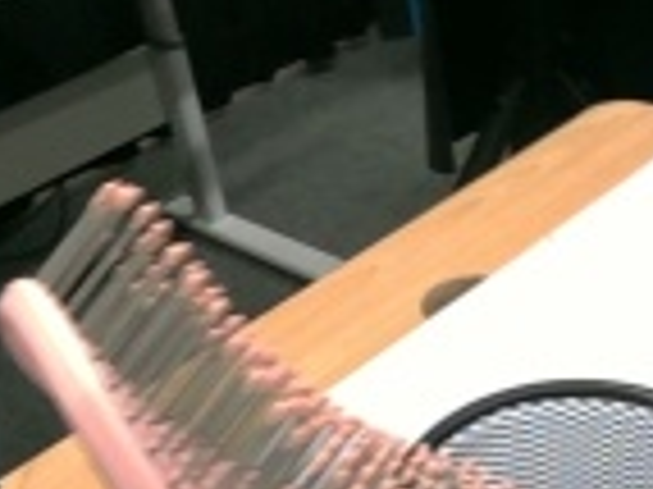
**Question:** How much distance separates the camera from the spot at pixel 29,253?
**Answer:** The distance from the camera to the spot at pixel 29,253 is 2.03 metres.

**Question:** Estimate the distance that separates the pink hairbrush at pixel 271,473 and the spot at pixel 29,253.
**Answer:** The distance of the pink hairbrush at pixel 271,473 from the spot at pixel 29,253 is about 1.99 metres.

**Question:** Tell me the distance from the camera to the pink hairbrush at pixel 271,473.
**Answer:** From the lens, the pink hairbrush at pixel 271,473 is about 0.13 metres away.

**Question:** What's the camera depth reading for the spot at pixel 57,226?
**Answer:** In camera coordinates, the spot at pixel 57,226 has a depth of 2.11 metres.

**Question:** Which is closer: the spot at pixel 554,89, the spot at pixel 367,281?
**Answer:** The spot at pixel 554,89 and the spot at pixel 367,281 differ in depth, and the closer of them is the spot at pixel 367,281.

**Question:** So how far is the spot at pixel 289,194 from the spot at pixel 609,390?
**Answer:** A string stretched from the spot at pixel 289,194 to the spot at pixel 609,390 would measure 1.81 metres.

